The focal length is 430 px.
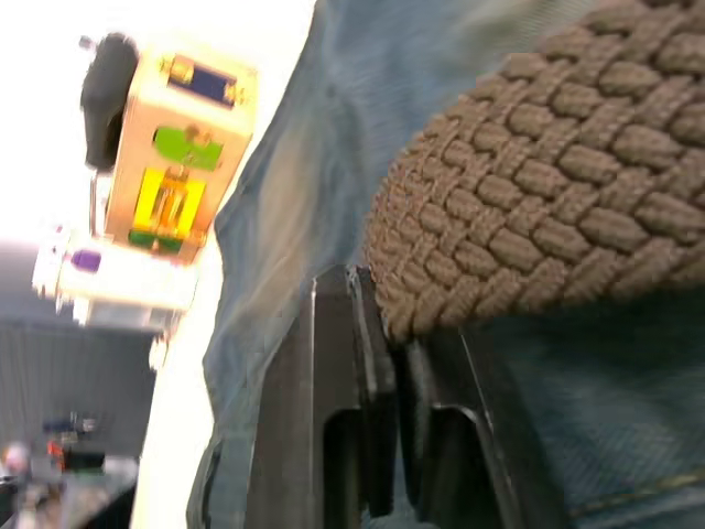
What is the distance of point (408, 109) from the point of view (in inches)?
6.78

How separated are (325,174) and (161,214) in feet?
1.364

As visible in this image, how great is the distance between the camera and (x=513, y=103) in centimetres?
6.1

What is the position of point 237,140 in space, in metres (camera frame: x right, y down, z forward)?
(-0.135, -0.142, 0.515)

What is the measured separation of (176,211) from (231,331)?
308 millimetres

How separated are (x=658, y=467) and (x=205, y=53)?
61.2 centimetres

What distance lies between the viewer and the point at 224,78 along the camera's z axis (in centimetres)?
55.1

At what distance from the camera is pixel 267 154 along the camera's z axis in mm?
409

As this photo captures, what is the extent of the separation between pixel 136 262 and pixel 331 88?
0.445 meters

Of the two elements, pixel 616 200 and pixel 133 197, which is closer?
pixel 616 200

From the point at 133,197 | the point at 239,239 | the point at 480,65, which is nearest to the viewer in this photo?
the point at 480,65

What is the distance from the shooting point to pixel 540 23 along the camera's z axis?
12.4 cm

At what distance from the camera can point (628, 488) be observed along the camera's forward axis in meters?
0.079

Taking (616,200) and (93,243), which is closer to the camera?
(616,200)

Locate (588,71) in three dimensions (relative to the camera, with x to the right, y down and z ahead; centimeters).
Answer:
(3.2, -2.5, 5.7)

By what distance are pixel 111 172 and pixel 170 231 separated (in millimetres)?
116

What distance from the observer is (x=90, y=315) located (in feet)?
2.073

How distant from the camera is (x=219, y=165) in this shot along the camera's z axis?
53.9 cm

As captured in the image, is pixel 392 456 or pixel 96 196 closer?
pixel 392 456

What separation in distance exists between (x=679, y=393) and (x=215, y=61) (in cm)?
60.4

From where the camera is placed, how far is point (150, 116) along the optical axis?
1.574 ft

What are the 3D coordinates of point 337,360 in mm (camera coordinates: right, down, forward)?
(-2, 14, 60)

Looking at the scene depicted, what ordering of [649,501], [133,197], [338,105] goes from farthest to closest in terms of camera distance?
1. [133,197]
2. [338,105]
3. [649,501]
